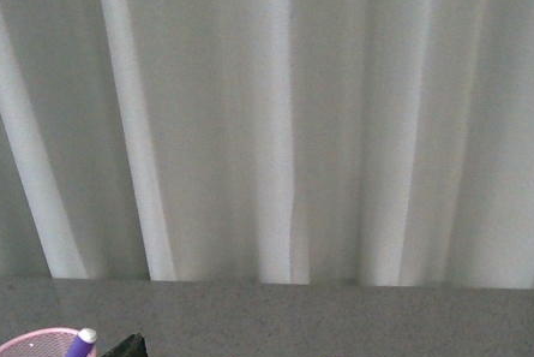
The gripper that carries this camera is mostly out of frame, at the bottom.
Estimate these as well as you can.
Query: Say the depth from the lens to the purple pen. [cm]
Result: Its depth is about 37.0 cm.
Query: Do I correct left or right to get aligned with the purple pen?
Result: Going by the photo, left.
